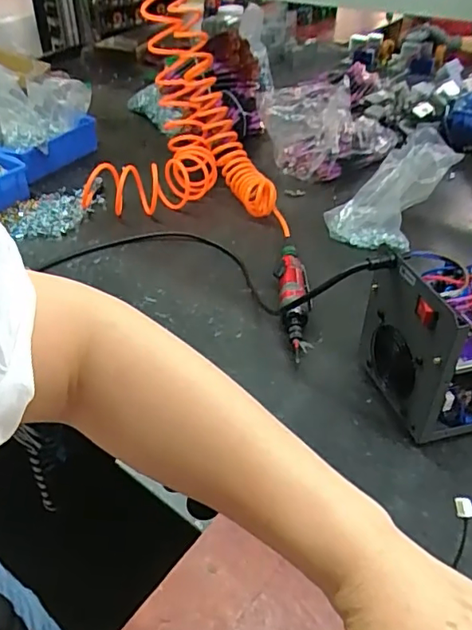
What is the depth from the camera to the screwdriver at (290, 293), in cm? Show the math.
Opposite edges: (286, 244), (299, 363)
True span parallel to the image plane ≈ 18.5 cm
Span in pixels = √((299 - 286)² + (363 - 244)²) = 120 px
Focal length ≈ 540 px
Distance = focal length × true span / span in pixels = 540 × 18.5 / 120 = 83.2 cm
